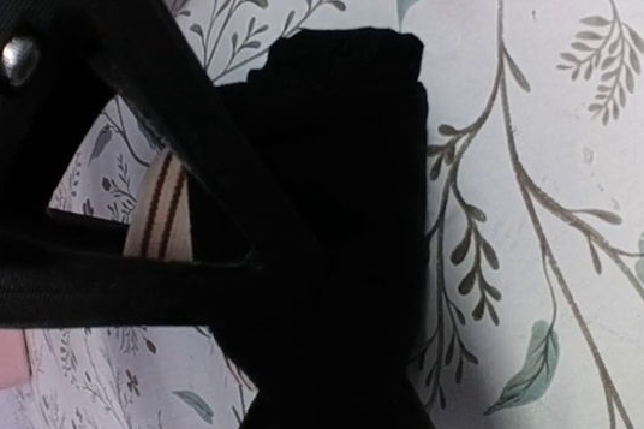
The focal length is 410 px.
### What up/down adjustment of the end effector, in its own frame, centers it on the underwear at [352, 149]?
5.4 cm up

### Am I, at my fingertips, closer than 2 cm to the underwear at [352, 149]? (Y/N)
N

